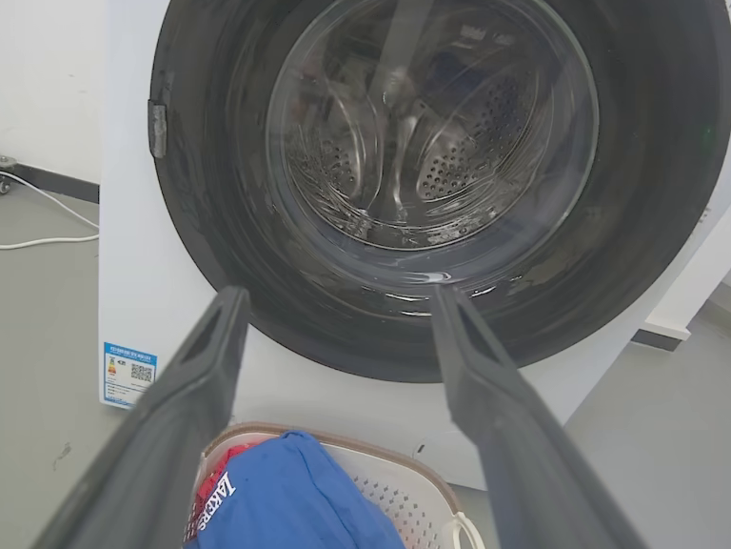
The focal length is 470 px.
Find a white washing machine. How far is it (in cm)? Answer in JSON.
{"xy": [410, 114], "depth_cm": 46.2}
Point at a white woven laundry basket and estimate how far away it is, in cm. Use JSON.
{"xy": [402, 486], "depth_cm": 56.4}
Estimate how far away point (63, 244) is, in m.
0.98
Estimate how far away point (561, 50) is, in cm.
38.6
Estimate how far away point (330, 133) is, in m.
0.47
